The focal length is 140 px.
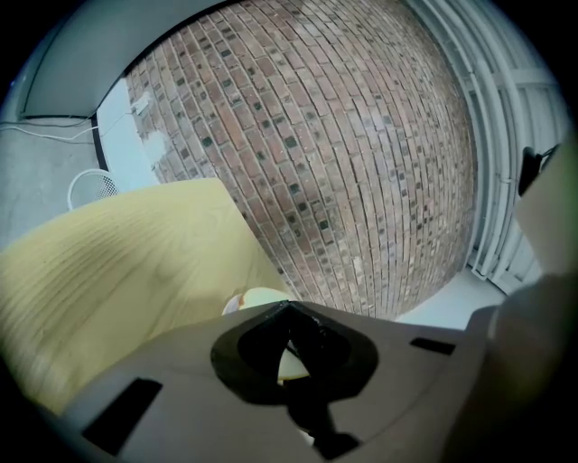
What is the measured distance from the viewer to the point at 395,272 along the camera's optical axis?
0.81 meters

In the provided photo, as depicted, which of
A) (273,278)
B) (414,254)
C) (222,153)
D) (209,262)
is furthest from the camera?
(414,254)

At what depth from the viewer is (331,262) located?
731 millimetres

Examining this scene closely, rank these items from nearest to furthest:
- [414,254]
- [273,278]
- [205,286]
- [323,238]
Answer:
[205,286] → [273,278] → [323,238] → [414,254]

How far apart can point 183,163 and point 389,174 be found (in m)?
0.98

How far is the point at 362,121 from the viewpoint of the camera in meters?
0.47

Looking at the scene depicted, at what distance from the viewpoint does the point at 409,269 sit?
818 mm

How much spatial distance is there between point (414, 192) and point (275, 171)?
0.77 meters

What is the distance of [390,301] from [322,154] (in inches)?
49.34

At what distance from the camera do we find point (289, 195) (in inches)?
22.85

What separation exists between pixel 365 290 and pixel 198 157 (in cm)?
124.5

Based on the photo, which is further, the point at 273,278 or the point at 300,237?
the point at 300,237

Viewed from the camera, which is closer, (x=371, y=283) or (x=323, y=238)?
(x=323, y=238)

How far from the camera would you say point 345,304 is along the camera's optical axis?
0.89 m

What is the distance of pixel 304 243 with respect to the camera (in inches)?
26.53

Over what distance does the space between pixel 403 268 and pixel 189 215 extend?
3.919ft

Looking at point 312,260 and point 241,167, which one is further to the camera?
point 312,260

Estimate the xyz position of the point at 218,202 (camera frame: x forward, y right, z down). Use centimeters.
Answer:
(29.9, -17.0, -7.3)

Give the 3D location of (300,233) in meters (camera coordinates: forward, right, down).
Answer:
(0.652, 0.052, 0.006)

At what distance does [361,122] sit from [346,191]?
1.080 feet

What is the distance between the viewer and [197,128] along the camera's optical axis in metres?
0.44

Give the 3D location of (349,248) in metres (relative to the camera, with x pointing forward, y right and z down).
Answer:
(0.702, 0.323, 0.085)

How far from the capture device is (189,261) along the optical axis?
0.512 ft
